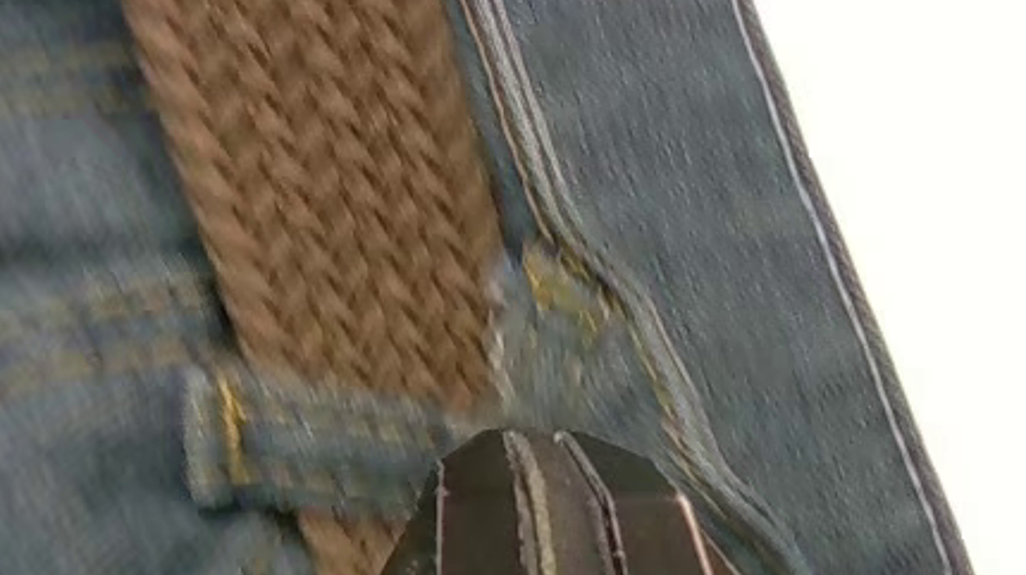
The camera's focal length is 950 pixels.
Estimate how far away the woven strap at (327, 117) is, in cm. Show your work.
Real size ≈ 3.4 cm
Opposite edges: (174, 154), (462, 85)
Size in the image = √((462 - 174)² + (154 - 85)²) = 296 px
Depth = focal length × real size / size in the image = 950 × 3.4 / 296 = 10.9 cm
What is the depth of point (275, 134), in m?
0.100
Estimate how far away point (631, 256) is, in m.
0.109
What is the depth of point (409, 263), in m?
0.103
